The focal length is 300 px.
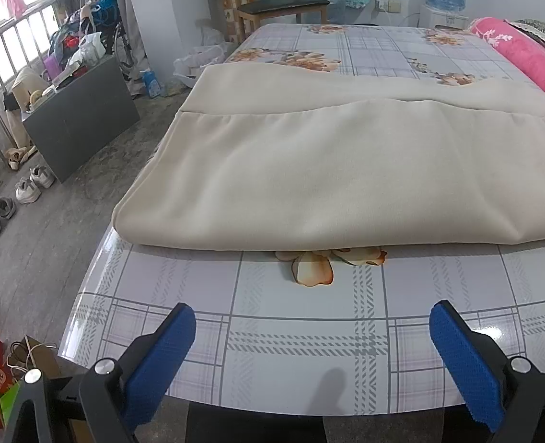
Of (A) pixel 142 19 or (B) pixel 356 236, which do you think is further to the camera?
(A) pixel 142 19

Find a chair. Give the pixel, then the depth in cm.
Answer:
[273, 1], 128.3 cm

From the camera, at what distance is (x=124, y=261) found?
227 mm

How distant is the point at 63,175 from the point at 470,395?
1.639 meters

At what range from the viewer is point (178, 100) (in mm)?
1503

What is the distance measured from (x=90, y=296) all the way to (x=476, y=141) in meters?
0.353

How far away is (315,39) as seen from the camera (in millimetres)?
533

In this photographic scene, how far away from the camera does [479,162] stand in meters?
0.189

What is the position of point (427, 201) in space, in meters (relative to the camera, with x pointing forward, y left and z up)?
(0.176, -0.102, 0.014)

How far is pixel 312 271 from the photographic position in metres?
0.197

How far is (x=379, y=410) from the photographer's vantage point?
0.135 metres

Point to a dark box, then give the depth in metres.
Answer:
(81,116), 1.162 metres

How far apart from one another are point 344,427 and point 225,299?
540 millimetres

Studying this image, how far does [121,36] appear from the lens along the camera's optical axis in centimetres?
156.5

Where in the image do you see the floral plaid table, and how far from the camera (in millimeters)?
(311, 332), 171 millimeters

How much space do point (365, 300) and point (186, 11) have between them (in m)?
1.948

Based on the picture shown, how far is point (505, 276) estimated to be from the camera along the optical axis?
0.163 meters

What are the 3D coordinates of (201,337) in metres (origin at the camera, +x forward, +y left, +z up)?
(0.180, 0.048, -0.075)

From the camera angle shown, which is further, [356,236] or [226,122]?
[226,122]

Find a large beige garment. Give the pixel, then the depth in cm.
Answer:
[374,169], 19.9 cm

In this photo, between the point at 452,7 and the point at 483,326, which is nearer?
the point at 483,326
